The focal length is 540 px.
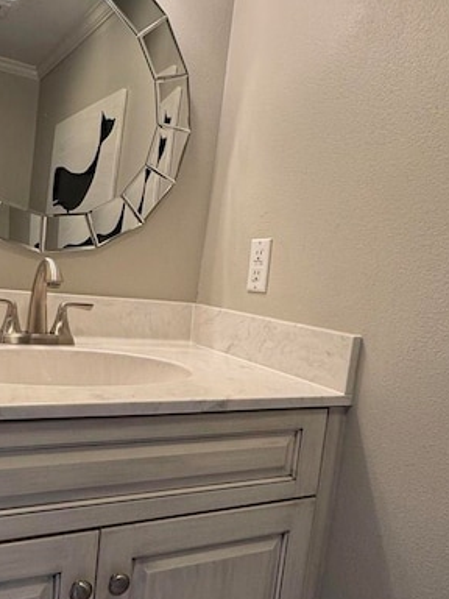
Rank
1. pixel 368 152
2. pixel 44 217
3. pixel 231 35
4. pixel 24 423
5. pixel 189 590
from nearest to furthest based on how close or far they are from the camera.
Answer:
pixel 24 423, pixel 189 590, pixel 368 152, pixel 44 217, pixel 231 35

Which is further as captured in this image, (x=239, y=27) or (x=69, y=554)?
(x=239, y=27)

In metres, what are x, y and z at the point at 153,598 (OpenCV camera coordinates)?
(-0.11, 0.48, 0.82)

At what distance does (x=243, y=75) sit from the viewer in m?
1.41

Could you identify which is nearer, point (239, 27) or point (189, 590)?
point (189, 590)

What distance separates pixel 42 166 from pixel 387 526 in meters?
1.04

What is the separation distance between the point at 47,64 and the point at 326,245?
29.5 inches

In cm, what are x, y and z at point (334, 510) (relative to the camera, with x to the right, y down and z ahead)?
(21, 41, 103)

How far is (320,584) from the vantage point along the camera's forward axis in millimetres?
1034

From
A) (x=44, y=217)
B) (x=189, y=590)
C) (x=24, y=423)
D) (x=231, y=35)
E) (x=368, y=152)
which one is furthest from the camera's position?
(x=231, y=35)

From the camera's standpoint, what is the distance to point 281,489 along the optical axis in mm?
958

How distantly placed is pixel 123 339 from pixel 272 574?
2.19ft

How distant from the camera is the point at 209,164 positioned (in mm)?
1487

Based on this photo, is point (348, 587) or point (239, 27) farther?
point (239, 27)

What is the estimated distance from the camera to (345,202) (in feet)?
3.51

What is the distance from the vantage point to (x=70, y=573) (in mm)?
734

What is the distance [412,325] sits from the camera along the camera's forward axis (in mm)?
923

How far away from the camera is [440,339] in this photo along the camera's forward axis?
0.88 meters

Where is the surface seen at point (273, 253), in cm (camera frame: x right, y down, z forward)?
(10, -10, 124)

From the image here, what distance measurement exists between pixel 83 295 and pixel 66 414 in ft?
2.15

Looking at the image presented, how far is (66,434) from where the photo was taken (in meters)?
0.71

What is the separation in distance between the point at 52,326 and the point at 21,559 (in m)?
0.62

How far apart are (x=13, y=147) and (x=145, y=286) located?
0.45m
